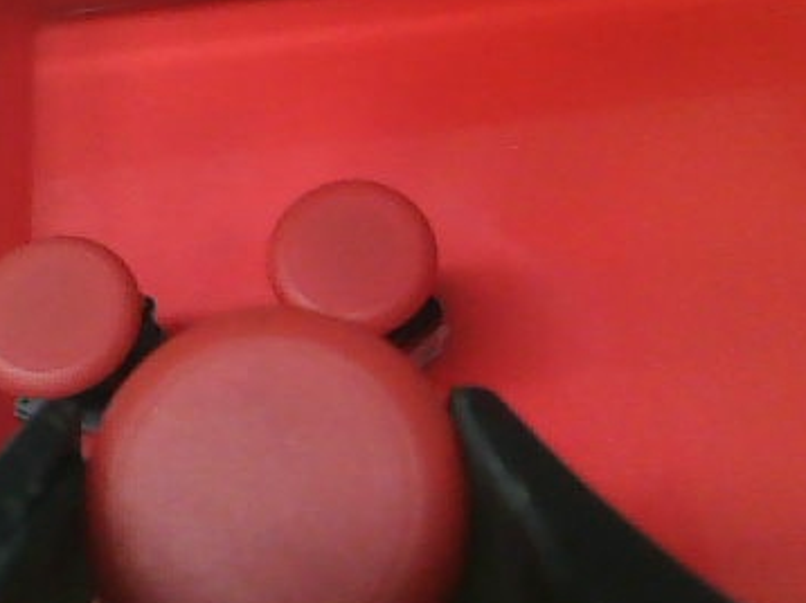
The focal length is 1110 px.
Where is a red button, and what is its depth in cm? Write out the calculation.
Pixel: (278, 491)
Opposite edges: (88, 510), (464, 510)
Apparent span = 464 - 88 = 376 px
Actual span ≈ 3.4 cm
Distance from the camera = focal length × actual span / apparent span = 1110 × 3.4 / 376 = 10.0 cm
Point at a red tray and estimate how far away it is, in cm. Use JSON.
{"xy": [674, 97], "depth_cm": 34.8}
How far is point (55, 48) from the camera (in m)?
0.37
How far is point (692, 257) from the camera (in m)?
0.32
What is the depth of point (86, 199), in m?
0.34
